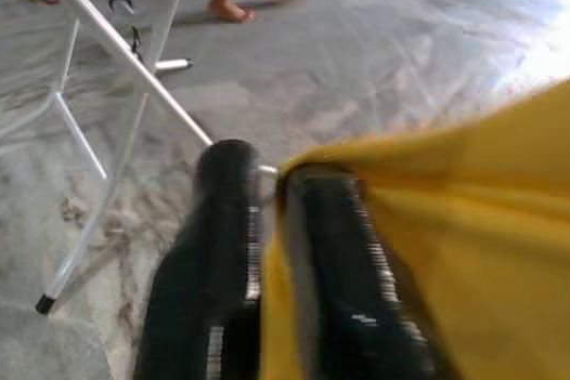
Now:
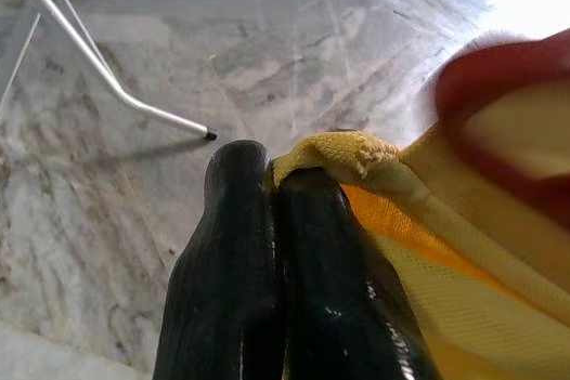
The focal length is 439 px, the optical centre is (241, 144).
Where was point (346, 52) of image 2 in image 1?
[420, 79]
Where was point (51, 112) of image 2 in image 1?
[156, 181]
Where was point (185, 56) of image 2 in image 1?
[266, 111]
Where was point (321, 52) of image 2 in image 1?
[395, 84]
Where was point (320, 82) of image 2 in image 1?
[401, 112]
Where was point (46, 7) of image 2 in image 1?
[152, 85]
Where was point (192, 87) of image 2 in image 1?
[278, 138]
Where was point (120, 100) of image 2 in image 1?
hidden
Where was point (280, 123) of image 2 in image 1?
hidden
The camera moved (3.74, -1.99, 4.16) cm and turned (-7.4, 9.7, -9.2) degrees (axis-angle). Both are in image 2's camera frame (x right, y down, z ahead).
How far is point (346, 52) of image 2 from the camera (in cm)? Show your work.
In image 1: (420, 79)
Lens distortion: small
Corrected for the turn = (420, 79) rotated by (7.4, -9.7, 9.2) degrees = (354, 48)
Shift in x = 354 - 346 = 8 px, too small to triangulate
Estimated depth: about 130.4 cm
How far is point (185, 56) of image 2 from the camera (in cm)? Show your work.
In image 1: (266, 111)
Lens distortion: small
Corrected for the turn = (266, 111) rotated by (7.4, -9.7, 9.2) degrees = (201, 51)
Shift in x = 201 - 185 = 16 px
Pixels from centre = 201 - 241 = -40 px
Depth = (focal length * move right - pixels from centre * move ahead) / shift = (439 * 3.74 - (-40) * 4.16) / 16 = (1641.86 - (-166.4)) / 16 = 1808.26 / 16 = 113.0 cm
